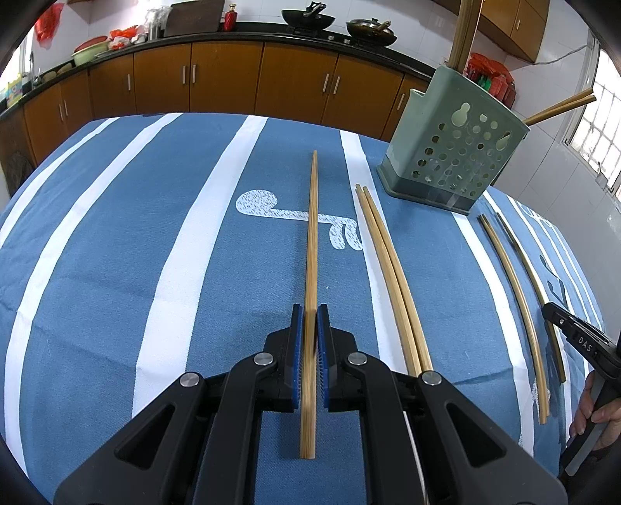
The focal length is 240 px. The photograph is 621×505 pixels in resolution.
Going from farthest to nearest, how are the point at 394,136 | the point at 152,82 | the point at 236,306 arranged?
the point at 152,82 > the point at 394,136 > the point at 236,306

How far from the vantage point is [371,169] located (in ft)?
0.86

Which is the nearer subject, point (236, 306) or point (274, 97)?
point (236, 306)

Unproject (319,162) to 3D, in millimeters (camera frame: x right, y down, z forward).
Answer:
(10, -96, 245)

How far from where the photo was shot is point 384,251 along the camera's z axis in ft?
0.56

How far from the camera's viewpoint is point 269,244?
16.1 cm

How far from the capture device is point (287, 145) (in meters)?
0.26

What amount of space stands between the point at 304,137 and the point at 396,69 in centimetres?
118.7

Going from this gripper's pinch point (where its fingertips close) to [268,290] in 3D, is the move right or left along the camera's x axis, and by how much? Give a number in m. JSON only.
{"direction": "left", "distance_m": 0.024}

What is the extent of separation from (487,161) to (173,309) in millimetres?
308

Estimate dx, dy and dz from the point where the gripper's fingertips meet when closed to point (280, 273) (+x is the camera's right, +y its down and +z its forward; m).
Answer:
(-0.018, -0.022, 0.017)

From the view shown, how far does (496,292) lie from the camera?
0.594 ft

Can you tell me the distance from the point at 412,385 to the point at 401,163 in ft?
0.68

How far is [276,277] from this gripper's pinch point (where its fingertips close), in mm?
32

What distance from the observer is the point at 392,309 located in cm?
14.7

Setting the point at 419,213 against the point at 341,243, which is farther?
the point at 419,213

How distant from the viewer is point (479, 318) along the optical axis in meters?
0.16

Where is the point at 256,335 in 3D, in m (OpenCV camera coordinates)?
(-0.028, 0.044, 0.120)

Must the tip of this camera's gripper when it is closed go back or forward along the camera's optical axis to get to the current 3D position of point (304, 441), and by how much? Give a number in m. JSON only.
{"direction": "back", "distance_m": 0.046}

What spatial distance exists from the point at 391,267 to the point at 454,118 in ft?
0.48

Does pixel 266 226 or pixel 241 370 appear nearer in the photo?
pixel 241 370

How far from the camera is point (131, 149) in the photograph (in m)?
0.20

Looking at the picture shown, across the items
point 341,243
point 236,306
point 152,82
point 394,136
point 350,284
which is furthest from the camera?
point 152,82

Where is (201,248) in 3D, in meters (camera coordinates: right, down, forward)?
(-0.071, -0.003, 0.146)

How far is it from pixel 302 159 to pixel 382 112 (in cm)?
125.0

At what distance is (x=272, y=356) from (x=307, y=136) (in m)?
0.28

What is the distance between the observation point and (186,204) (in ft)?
0.55
